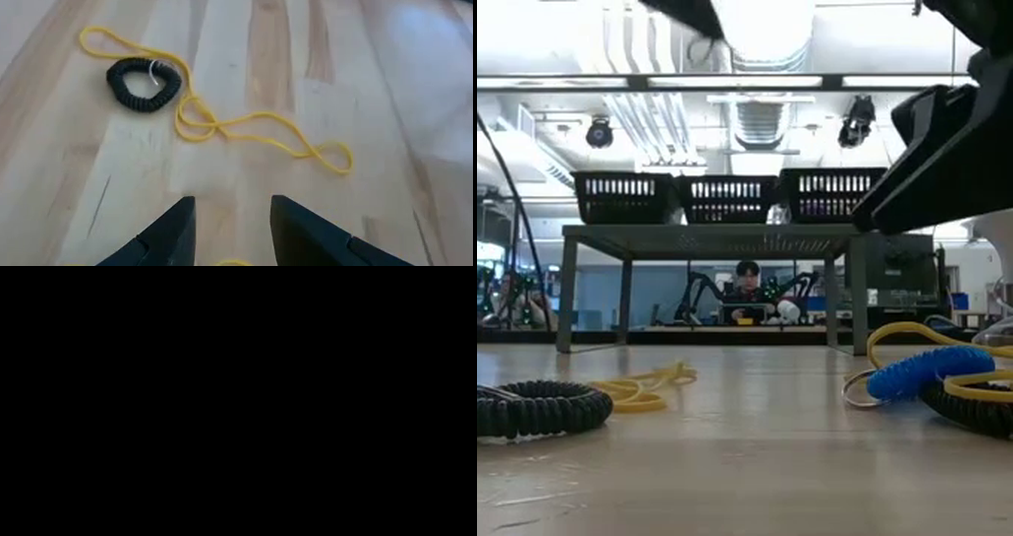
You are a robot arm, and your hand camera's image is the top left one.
Viewed through the wrist-mounted camera, the black coil at pixel (144, 83) is displaced vertically from the gripper's boresight by 2.7cm up.
With respect to the gripper tips, the lateral displacement of the black coil at pixel (144, 83) is 5.9cm left.
The forward distance from the fingertips along the gripper's axis to the black coil at pixel (144, 83) is 14.6cm.
